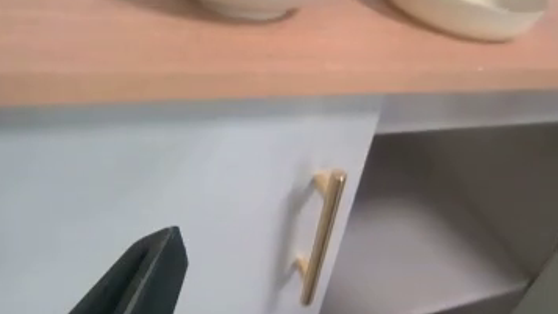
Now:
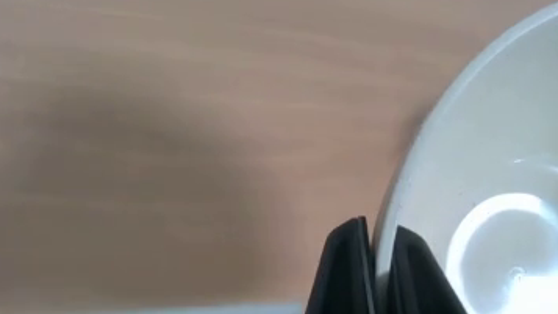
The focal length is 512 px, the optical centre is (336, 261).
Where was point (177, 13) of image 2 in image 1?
out of view
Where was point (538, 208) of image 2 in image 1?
out of view
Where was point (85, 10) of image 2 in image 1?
out of view
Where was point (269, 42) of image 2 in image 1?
out of view
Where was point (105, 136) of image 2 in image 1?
out of view
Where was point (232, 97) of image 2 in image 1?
out of view
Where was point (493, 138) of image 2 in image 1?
out of view
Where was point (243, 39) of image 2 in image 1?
out of view
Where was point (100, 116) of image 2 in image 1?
out of view
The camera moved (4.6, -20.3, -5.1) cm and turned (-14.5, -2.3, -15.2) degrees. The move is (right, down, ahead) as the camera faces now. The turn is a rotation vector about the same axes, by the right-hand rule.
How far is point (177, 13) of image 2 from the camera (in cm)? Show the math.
In image 1: out of view, so can't triangulate
Estimated depth ≈ 36.1 cm
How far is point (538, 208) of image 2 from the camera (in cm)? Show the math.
In image 1: out of view, so can't triangulate
Estimated depth ≈ 16.4 cm
